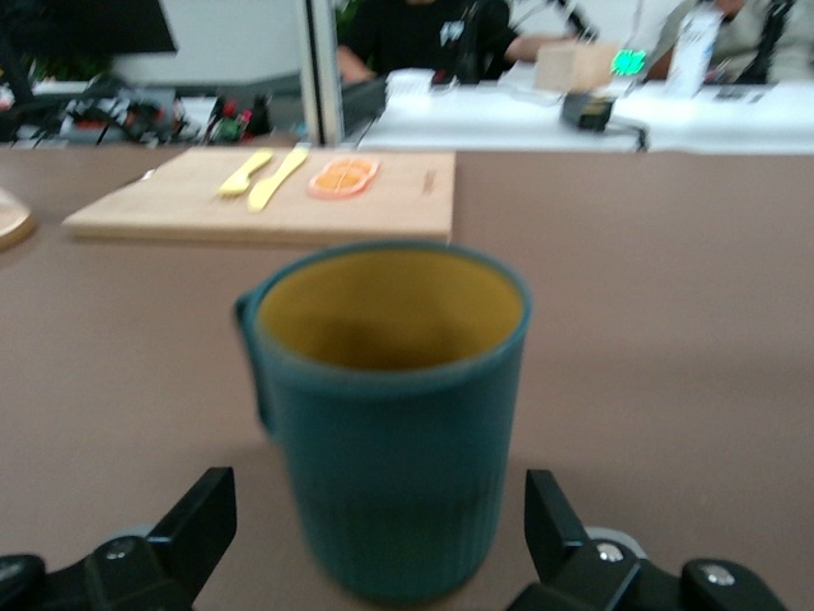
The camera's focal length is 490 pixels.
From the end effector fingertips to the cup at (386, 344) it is 5.5 centimetres.
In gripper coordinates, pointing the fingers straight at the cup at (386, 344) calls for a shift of 0.1 centimetres to the right and 4.7 centimetres up.
